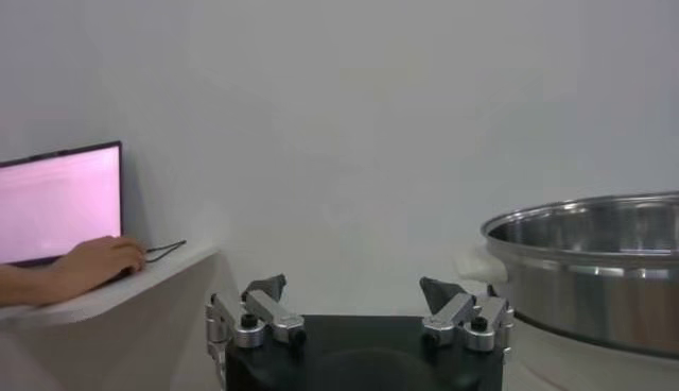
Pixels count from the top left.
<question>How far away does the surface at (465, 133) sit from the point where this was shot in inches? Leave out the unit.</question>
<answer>25.5</answer>
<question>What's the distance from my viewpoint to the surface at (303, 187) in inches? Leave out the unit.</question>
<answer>27.8</answer>
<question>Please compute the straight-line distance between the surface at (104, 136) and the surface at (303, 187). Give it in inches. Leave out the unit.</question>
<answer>18.0</answer>
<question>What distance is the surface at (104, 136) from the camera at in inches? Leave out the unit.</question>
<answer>29.7</answer>
